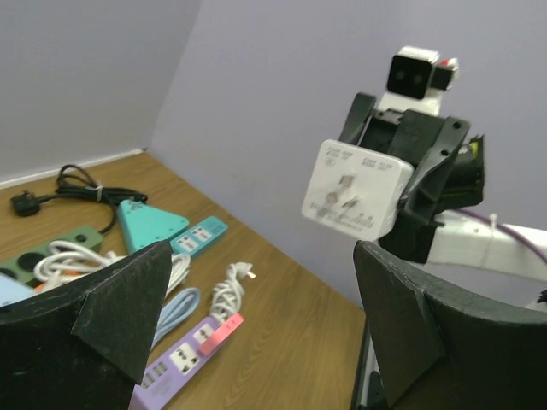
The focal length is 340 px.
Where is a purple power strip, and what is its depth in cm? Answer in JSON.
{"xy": [166, 376], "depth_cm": 42.7}
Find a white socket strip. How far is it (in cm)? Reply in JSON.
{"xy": [355, 187], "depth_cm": 23.2}
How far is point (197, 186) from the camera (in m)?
0.91
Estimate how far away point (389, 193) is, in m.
0.22
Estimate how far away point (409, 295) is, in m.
0.09
